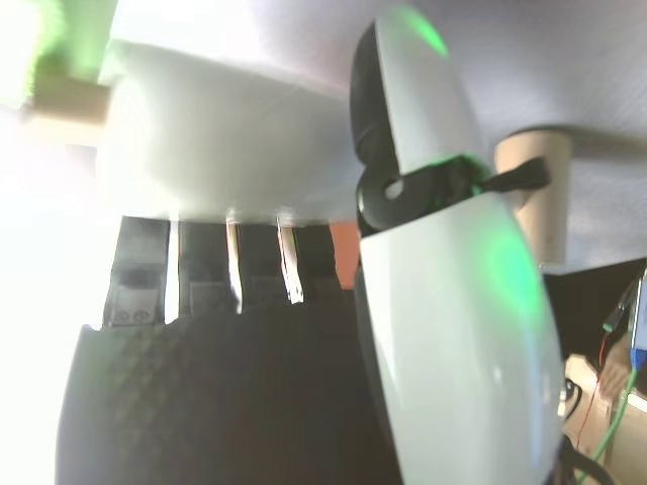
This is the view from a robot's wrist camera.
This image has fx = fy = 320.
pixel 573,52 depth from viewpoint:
115 millimetres.
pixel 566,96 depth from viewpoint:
139 millimetres.
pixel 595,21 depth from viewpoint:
102 millimetres.
